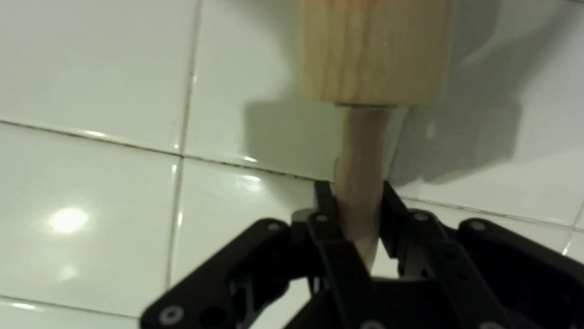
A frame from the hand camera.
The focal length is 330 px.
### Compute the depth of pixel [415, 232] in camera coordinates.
0.116 metres.

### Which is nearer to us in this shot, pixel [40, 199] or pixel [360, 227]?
Pixel [360, 227].

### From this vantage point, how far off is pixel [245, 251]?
0.106 metres.

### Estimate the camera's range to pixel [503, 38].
0.160 metres.

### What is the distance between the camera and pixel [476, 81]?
0.166 metres.

